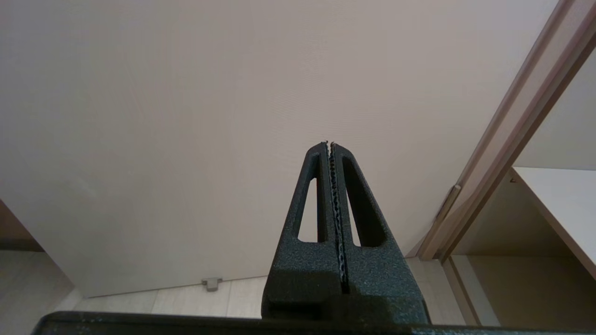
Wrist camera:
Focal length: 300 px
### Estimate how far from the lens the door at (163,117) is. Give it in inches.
18.7 inches.

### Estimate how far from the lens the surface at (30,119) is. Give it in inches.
18.1 inches.

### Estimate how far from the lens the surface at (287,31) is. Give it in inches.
16.2 inches.

